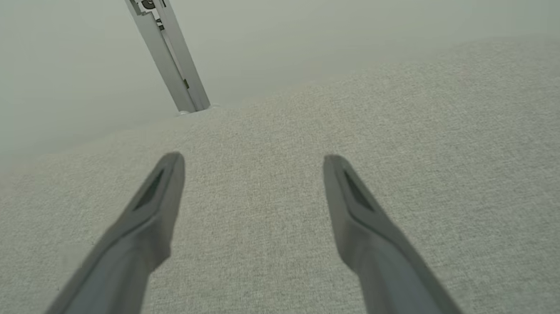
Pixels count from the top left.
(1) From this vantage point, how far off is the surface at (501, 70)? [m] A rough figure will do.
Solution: 0.37
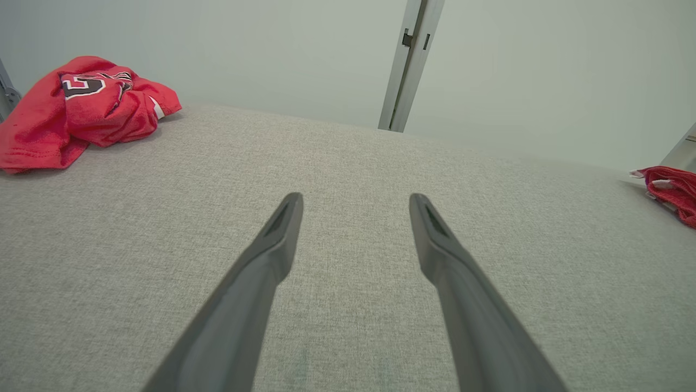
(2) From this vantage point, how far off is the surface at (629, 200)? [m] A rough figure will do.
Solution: 0.38
